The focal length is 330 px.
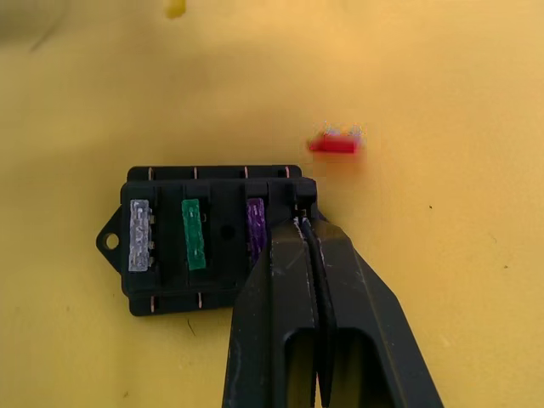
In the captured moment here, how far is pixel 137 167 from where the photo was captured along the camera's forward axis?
0.407ft

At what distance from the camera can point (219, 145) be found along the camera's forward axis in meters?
0.137

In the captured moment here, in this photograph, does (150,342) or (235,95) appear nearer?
(150,342)

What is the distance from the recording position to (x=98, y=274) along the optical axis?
11.9cm

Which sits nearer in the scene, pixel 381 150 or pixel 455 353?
pixel 455 353

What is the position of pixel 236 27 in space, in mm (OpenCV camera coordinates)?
(-17, -86, 161)

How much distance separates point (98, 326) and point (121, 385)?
0.069 ft

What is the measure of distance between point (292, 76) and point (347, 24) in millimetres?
41

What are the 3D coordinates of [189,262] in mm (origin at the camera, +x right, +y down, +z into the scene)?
(-27, 20, 109)

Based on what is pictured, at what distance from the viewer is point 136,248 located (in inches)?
4.30

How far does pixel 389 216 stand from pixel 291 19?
0.353 feet

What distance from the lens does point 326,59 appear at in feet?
0.495

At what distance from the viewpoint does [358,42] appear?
15.3cm

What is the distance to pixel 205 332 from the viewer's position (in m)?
0.111

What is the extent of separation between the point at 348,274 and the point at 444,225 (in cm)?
7.3

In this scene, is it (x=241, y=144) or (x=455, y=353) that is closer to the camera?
(x=455, y=353)

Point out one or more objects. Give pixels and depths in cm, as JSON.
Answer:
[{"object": "purple fuse", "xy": [255, 227], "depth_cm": 11.5}, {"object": "grey fuse", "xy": [140, 235], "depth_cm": 11.1}, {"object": "red fuse", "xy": [333, 145], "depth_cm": 13.4}, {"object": "black fuse box", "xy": [205, 243], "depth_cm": 11.4}]

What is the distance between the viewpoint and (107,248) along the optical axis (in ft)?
0.402
